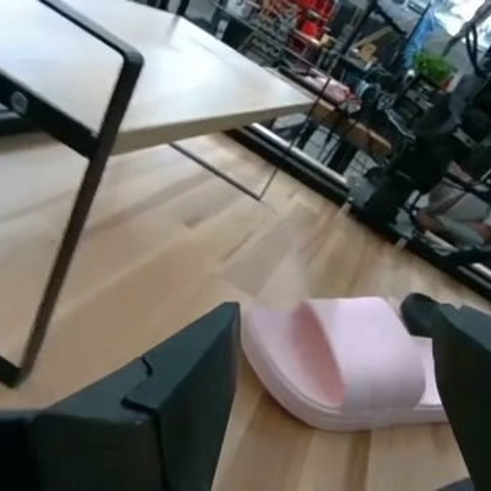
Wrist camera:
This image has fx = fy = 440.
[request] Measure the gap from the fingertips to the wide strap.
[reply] roughly 22.8 centimeters
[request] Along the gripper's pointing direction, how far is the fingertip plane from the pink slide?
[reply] roughly 16.6 centimeters
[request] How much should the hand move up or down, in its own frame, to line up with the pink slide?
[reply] down 12.5 centimeters
